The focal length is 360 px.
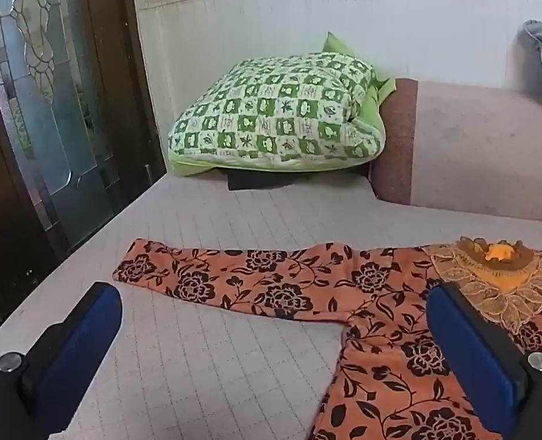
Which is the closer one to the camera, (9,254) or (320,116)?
(320,116)

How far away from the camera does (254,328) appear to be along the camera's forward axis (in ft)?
1.677

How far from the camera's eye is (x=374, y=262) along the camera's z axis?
23.28 inches

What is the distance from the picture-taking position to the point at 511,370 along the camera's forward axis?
0.215 ft

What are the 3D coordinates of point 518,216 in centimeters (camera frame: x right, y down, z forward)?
(55.8, 0.6, 67.2)

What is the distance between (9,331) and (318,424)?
1.807 feet

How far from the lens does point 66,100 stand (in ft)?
3.103

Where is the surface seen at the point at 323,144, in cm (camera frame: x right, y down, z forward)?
(10.3, -14.6, 68.2)

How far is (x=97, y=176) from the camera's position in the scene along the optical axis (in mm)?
1130

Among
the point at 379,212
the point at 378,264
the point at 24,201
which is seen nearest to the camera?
the point at 378,264

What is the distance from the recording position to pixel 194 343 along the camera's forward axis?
1.611 feet

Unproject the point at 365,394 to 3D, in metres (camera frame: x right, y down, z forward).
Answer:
(0.112, 0.213, 0.386)

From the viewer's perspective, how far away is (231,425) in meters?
0.377

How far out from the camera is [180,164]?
865mm

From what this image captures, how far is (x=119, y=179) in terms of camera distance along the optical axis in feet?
4.023

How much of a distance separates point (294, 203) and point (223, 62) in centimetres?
67.1

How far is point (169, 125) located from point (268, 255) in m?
0.940

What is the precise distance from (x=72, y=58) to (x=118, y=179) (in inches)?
18.50

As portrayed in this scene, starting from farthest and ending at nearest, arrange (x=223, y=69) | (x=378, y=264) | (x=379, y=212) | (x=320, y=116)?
1. (x=223, y=69)
2. (x=379, y=212)
3. (x=320, y=116)
4. (x=378, y=264)

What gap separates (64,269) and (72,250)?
1.555 ft

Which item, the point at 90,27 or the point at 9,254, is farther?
the point at 90,27

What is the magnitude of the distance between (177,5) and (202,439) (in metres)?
1.289

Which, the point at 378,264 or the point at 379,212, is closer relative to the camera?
the point at 378,264
